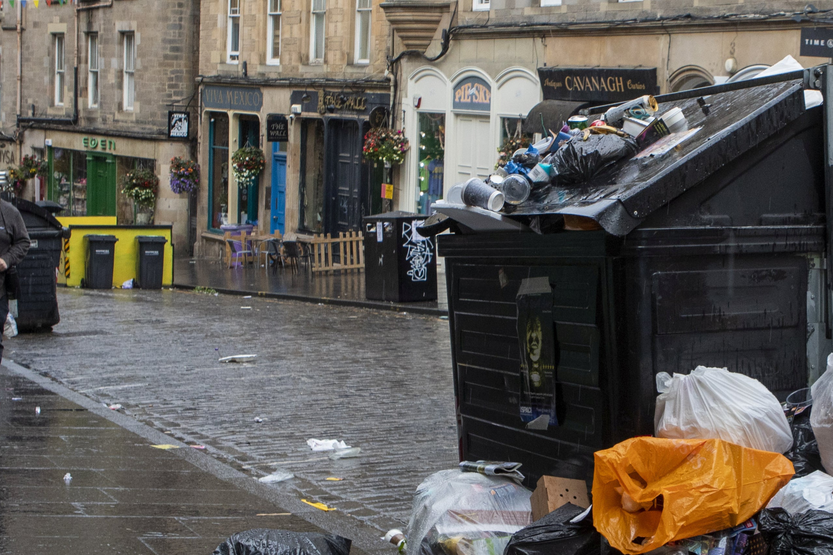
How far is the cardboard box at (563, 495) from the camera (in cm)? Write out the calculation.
Opposite edges: (530, 499), (589, 499)
Actual size ~ 21.1 cm
Apparent size = 589 - 530 = 59 px
Focal length ~ 1530 px
Depth = focal length * actual size / apparent size = 1530 * 21.1 / 59 = 547.2 cm
